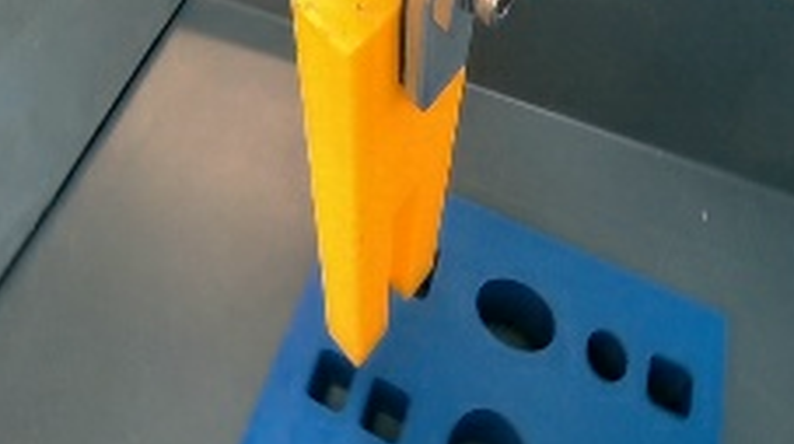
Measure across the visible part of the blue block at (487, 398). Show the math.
True size ≈ 24.6 cm
Edges: (264, 398), (722, 398)
Size in pixels = 722 - 264 = 458 px
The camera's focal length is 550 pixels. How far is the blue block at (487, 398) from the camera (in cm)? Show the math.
Depth = focal length · true size / size in pixels = 550 · 24.6 / 458 = 29.5 cm
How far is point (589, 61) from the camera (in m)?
0.410
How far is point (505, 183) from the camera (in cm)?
41.4
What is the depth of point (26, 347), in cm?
37.7
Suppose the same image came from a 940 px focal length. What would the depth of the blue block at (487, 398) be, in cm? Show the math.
Depth = focal length · true size / size in pixels = 940 · 24.6 / 458 = 50.5 cm
